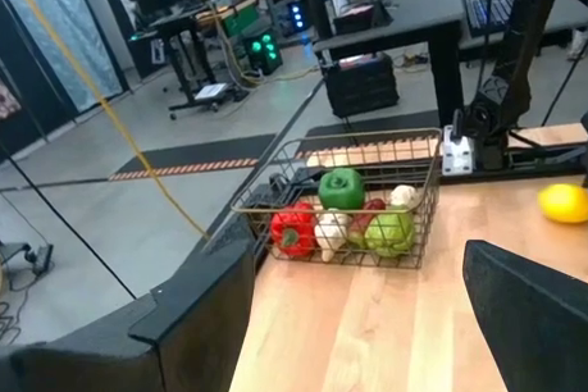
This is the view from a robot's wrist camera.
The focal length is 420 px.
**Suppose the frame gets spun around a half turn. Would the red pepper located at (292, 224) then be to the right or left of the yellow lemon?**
right

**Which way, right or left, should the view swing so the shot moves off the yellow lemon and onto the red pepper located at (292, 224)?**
left

